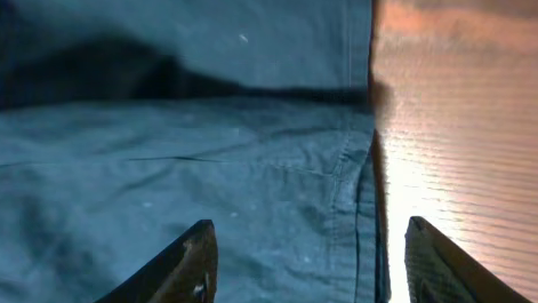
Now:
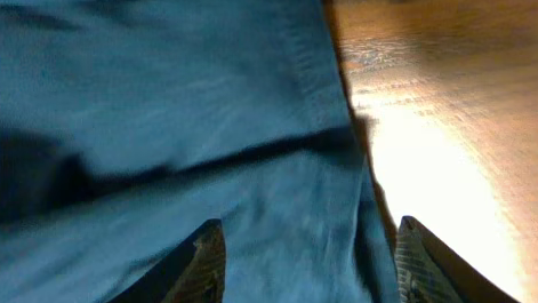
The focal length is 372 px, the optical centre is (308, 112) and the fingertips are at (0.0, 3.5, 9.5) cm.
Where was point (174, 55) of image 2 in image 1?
[268, 3]
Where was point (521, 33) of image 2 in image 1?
[494, 45]
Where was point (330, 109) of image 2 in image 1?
[358, 70]
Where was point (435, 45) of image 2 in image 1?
[438, 41]
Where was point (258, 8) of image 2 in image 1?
out of view
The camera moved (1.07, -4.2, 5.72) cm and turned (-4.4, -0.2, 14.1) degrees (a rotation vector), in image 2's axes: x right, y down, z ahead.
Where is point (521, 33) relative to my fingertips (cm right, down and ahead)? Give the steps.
Same point in image 1: (494, 45)
Lens distortion: small
Corrected for the turn = (494, 45) rotated by (4.4, 0.2, -14.1) degrees = (474, -30)
Parallax in y = -30 - 33 = -63 px
Pixels from centre = -30 - 112 = -142 px
Depth = (focal length · move down - pixels from centre · move ahead) / parallax = (372 · (-4.2) - (-142) · 5.72) / (-63) = (-1562.4 - (-812.24)) / (-63) = -750.16 / (-63) = 11.9 cm
Right of the camera = (x - centre x) · depth / focal length = (521 - 308) · 11.9 / 372 = 6.8 cm
Down from the camera = (y - centre y) · depth / focal length = (33 - 112) · 11.9 / 372 = -2.5 cm
From the fingertips = (right, down, depth) - fingertips = (6.8, -2.5, 11.9) - (0.0, 3.5, 9.5) = (6.8, -6.0, 2.4) cm
Between the fingers? no
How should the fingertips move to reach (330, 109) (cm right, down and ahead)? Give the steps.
Same point in image 1: (358, 70)
Lens distortion: small
Corrected for the turn = (358, 70) rotated by (4.4, 0.2, -14.1) degrees = (345, 30)
Parallax in y = 30 - 109 = -79 px
Pixels from centre = 30 - 112 = -82 px
Depth = (focal length · move down - pixels from centre · move ahead) / parallax = (372 · (-4.2) - (-82) · 5.72) / (-79) = (-1562.4 - (-469.04)) / (-79) = -1093.36 / (-79) = 13.8 cm
Right of the camera = (x - centre x) · depth / focal length = (330 - 308) · 13.8 / 372 = 0.8 cm
Down from the camera = (y - centre y) · depth / focal length = (109 - 112) · 13.8 / 372 = -0.1 cm
From the fingertips = (right, down, depth) - fingertips = (0.8, -0.1, 13.8) - (0.0, 3.5, 9.5) = (0.8, -3.6, 4.3) cm
Between the fingers? no
